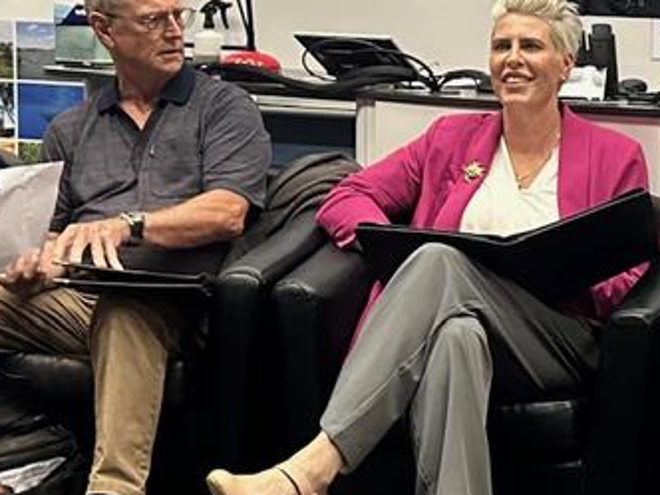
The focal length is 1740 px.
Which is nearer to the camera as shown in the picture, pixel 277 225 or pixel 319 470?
pixel 319 470

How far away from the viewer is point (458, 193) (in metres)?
3.47

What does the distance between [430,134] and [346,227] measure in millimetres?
292

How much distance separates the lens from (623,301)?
3136mm

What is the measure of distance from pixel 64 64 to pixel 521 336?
2.24 m

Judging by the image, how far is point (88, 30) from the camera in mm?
5209

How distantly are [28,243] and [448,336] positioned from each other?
37.1 inches

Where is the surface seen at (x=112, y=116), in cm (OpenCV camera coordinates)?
(-46, -28, 374)

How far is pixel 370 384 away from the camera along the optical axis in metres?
3.06

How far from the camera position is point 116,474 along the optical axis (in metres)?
3.28

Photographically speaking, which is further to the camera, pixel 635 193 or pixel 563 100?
pixel 563 100

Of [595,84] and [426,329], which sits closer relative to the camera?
[426,329]

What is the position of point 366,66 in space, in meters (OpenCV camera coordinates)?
(0.09, -0.45, 4.38)

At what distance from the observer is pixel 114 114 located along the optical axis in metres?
3.74

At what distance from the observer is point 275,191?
12.1 ft

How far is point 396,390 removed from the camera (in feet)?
10.1

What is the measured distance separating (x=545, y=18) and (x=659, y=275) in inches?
22.9

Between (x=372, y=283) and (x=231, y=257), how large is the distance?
0.98 feet

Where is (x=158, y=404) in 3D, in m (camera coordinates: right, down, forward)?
(-0.33, 0.30, 3.32)

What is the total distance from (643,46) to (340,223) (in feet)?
5.56

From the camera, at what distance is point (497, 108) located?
373 cm
